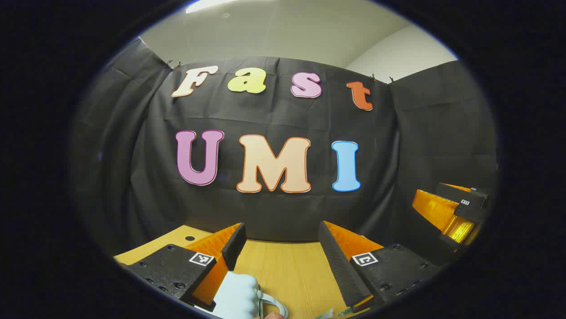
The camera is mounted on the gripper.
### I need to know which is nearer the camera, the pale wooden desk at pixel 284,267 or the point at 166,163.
the pale wooden desk at pixel 284,267

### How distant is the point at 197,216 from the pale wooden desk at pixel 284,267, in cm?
50.0 cm

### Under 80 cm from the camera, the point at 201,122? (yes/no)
yes

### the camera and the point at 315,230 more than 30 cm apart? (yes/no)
yes

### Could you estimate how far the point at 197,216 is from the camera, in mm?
591 mm

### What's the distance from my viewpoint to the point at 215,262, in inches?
2.4 in

